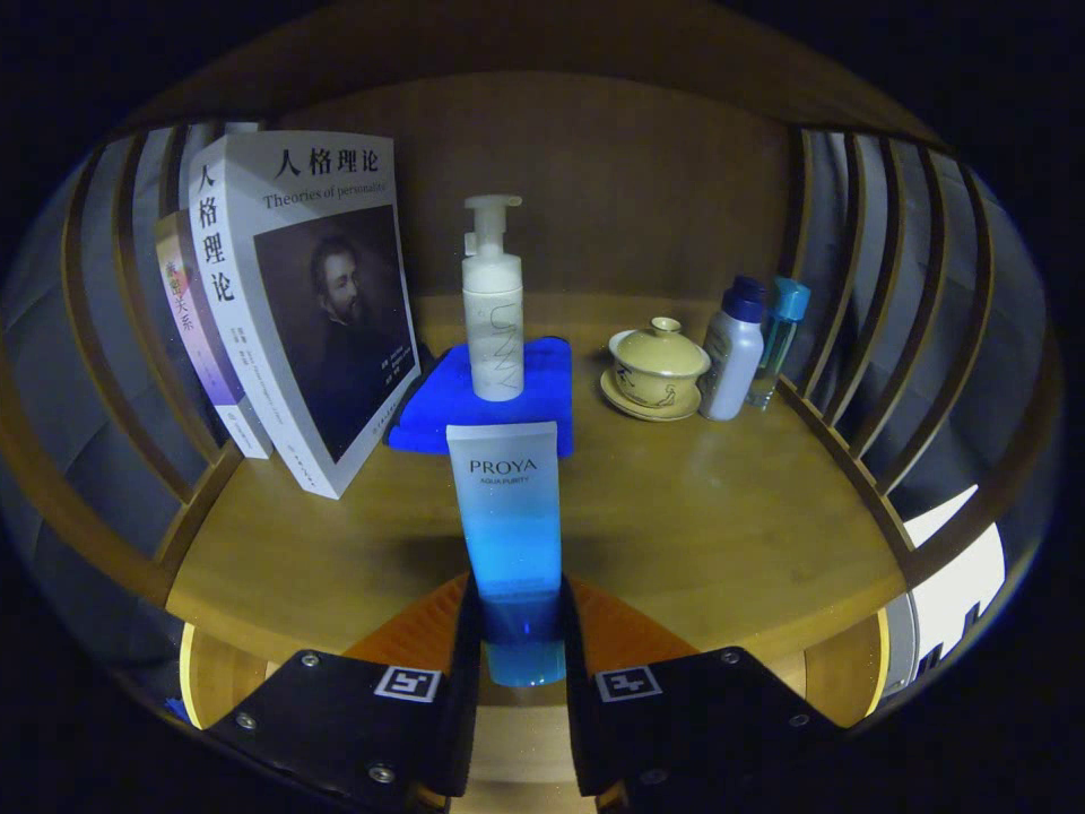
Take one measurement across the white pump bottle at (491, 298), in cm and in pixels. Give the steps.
Actual span ≈ 4.1 cm
Edges: (462, 299), (522, 297)
Apparent span = √((522 - 462)² + (299 - 297)²) = 60 px
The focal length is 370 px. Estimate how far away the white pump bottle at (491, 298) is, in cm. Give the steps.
Depth = focal length × actual span / apparent span = 370 × 4.1 / 60 = 25.3 cm
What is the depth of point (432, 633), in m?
0.086
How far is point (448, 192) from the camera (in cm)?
26.2
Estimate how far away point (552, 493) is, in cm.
10.5
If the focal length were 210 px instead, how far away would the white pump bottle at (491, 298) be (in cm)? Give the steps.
Depth = focal length × actual span / apparent span = 210 × 4.1 / 60 = 14.3 cm
